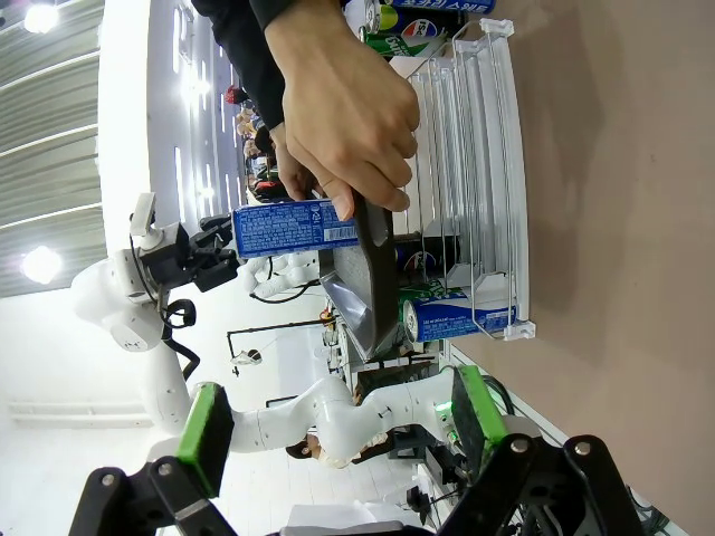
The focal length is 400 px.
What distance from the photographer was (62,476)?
324.0 cm

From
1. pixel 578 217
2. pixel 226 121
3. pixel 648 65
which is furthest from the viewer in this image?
pixel 226 121

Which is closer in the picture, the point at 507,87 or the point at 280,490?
the point at 507,87

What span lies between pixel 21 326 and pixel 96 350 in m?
1.268

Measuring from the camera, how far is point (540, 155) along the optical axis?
0.395 meters

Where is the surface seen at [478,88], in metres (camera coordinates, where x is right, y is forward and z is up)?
(0.158, 0.482, 0.256)

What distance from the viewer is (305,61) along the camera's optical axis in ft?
0.933

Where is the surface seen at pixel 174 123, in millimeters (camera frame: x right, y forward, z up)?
(-2605, 4979, 2211)

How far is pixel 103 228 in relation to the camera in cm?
426.0

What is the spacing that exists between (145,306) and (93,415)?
524.5cm

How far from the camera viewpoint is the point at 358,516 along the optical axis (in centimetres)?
107.7

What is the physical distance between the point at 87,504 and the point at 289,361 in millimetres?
4319

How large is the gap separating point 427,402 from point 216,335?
3.839 metres

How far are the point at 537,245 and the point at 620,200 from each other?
0.141 meters

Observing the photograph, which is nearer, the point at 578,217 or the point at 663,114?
the point at 663,114

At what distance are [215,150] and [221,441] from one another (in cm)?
737.4

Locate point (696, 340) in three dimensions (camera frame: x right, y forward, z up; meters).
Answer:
(0.250, 0.223, -0.044)

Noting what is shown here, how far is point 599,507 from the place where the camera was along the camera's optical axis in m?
0.069

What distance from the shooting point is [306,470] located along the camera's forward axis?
11.969 feet

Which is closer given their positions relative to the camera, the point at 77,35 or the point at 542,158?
the point at 542,158

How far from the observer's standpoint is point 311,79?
0.288 meters

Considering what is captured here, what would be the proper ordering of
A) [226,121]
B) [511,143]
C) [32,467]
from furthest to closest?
1. [226,121]
2. [32,467]
3. [511,143]

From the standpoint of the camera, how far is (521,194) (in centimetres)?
43.7
